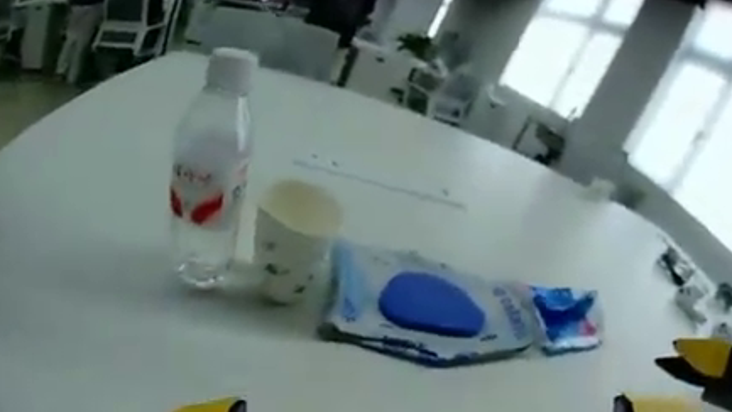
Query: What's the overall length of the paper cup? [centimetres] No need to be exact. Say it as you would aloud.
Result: ten centimetres
